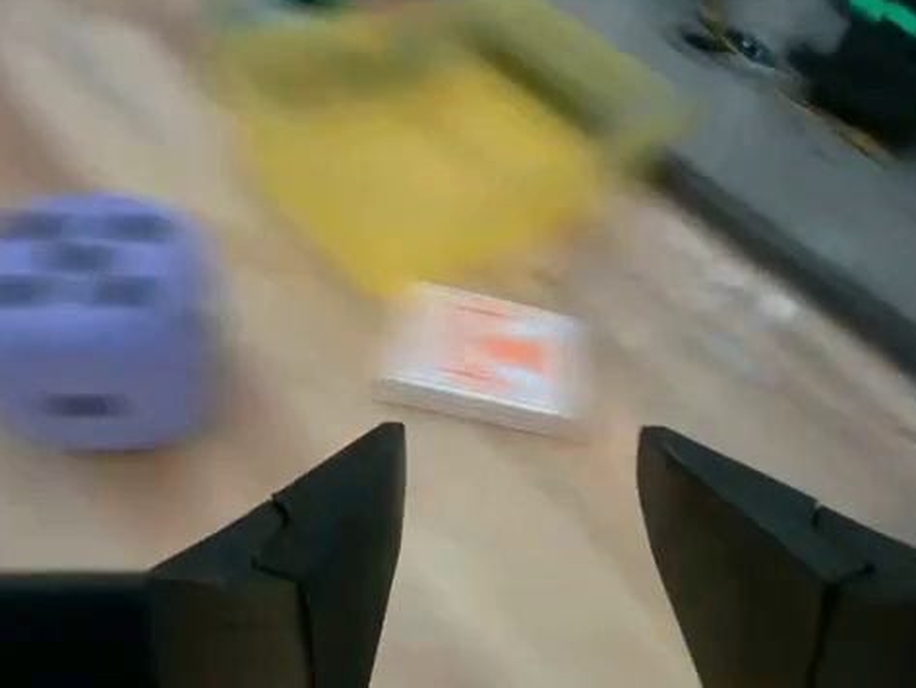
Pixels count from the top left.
[request] do i go right to grab the purple die?
[reply] nope
[request] How far into the scene is the purple die, counting from the camera?
[reply] 8.5 inches
